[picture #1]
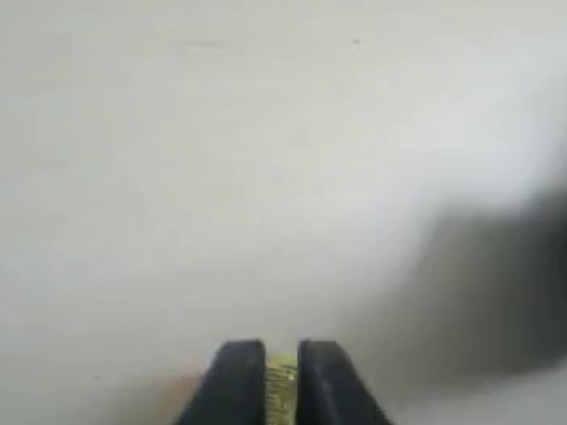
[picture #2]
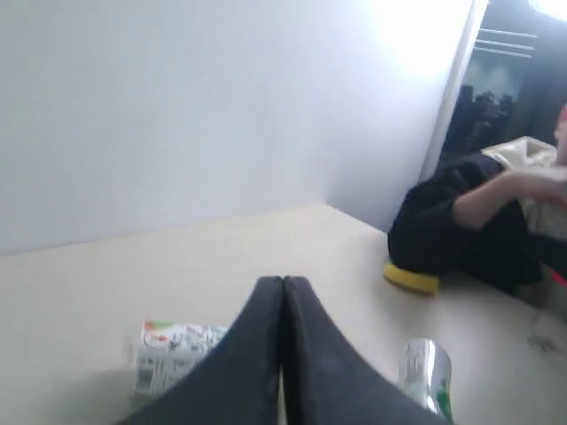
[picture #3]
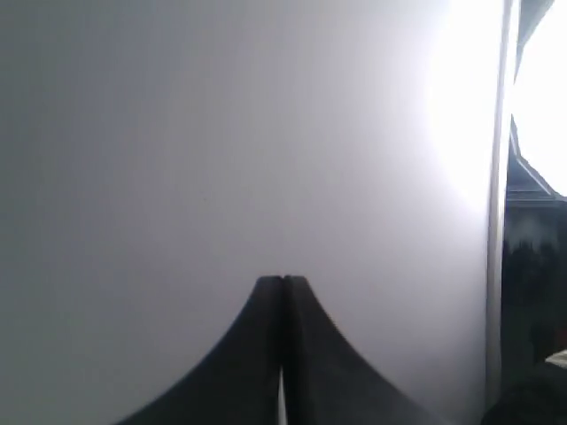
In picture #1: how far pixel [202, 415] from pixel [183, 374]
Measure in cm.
31.1 cm.
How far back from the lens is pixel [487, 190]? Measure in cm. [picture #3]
94.5 cm.
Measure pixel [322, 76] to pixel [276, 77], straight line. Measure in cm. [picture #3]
8.3 cm.
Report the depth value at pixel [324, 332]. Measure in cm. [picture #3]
8.8 cm.
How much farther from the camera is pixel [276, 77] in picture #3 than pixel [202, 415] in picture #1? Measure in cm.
53.2 cm.
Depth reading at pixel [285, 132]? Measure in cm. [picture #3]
64.5 cm.
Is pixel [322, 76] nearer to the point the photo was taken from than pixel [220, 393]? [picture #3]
Nope.
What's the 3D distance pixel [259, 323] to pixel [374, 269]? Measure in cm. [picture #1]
8.8 cm.
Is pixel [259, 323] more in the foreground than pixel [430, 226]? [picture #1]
Yep.
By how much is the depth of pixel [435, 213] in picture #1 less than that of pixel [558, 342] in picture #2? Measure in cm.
24.1 cm.
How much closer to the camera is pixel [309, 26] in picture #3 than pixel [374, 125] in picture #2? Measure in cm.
55.6 cm.
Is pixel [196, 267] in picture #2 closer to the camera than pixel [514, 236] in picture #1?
Nope.
